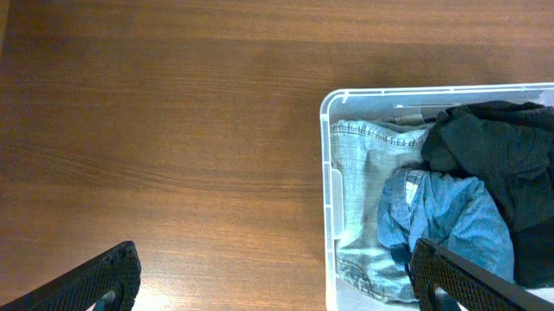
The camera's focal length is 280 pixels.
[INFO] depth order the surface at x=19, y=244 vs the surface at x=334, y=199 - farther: The surface at x=19, y=244.
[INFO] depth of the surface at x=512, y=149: 0.307 meters.
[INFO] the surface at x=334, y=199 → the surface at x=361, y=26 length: 0.319 meters.
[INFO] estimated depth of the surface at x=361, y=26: 0.489 meters.
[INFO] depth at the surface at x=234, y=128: 0.485 meters.
